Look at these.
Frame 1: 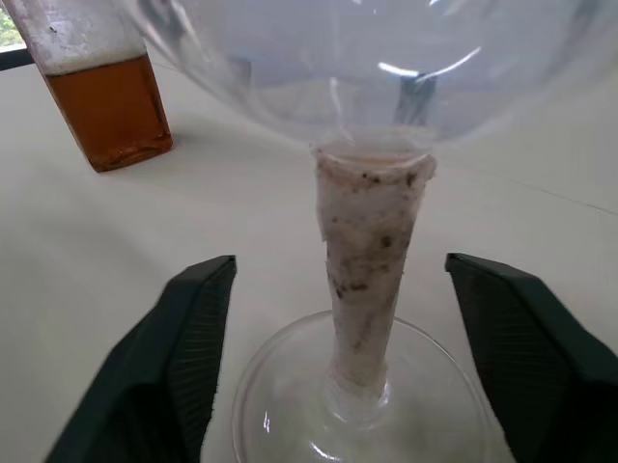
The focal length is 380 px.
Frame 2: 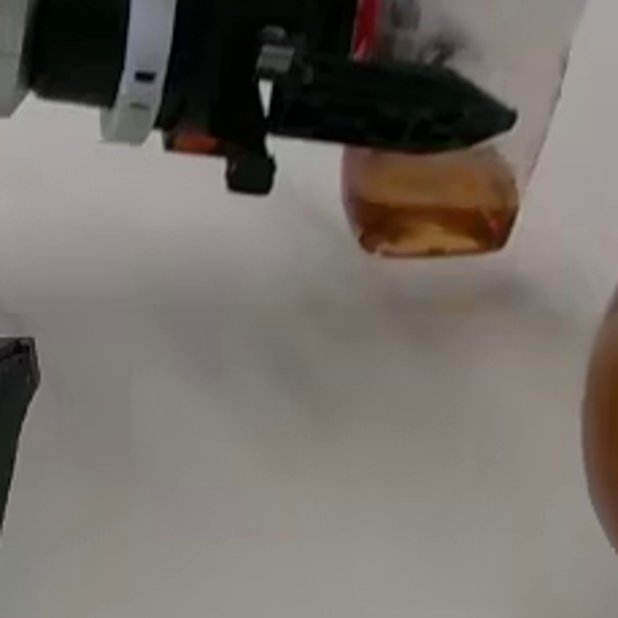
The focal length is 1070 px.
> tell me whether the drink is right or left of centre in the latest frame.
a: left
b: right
b
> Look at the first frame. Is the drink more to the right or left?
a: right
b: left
b
